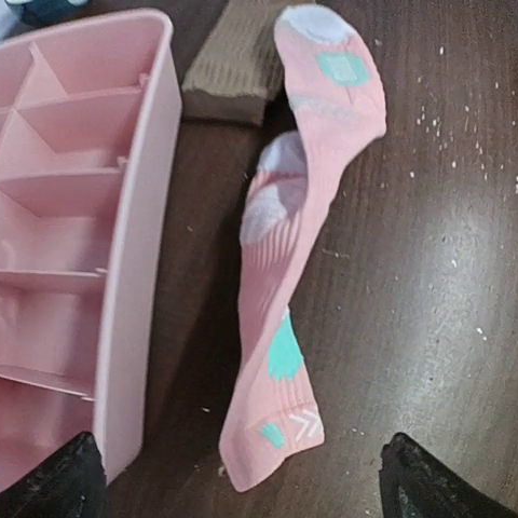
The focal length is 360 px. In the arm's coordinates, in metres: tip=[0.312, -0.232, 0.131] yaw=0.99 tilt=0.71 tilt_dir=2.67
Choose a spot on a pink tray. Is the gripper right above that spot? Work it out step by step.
Pink tray: at (26, 196)
Going straight down, the gripper lands at: (256, 420)
Offset right in the image ~ -0.157 m
Offset up in the image ~ 0.132 m
Image right, in the arm's axes = (cos(yaw), sin(yaw)) = (cos(0.99), sin(0.99)) = (0.549, 0.836)
Image up, in the arm's axes = (-sin(yaw), cos(yaw)) = (-0.836, 0.549)
Move = offset right * image right + offset up * image up = -0.157 * (0.549, 0.836) + 0.132 * (-0.836, 0.549) = (-0.197, -0.059) m
Goal = tip + move = (0.312, -0.232) + (-0.197, -0.059) = (0.115, -0.291) m
Length of the move = sqrt((-0.197)**2 + (-0.059)**2) = 0.206 m
Lined up (within 0.02 m)? 0.206 >= 0.02, so no
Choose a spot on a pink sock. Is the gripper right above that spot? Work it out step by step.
Pink sock: at (335, 94)
Going straight down, the gripper lands at: (256, 420)
Offset right in the image ~ 0.060 m
Offset up in the image ~ 0.217 m
Image right, in the arm's axes = (cos(yaw), sin(yaw)) = (cos(0.99), sin(0.99)) = (0.549, 0.836)
Image up, in the arm's axes = (-sin(yaw), cos(yaw)) = (-0.836, 0.549)
Move = offset right * image right + offset up * image up = 0.060 * (0.549, 0.836) + 0.217 * (-0.836, 0.549) = (-0.148, 0.169) m
Goal = tip + move = (0.312, -0.232) + (-0.148, 0.169) = (0.164, -0.063) m
Length of the move = sqrt((-0.148)**2 + 0.169**2) = 0.225 m
Lined up (within 0.02 m)? 0.225 >= 0.02, so no
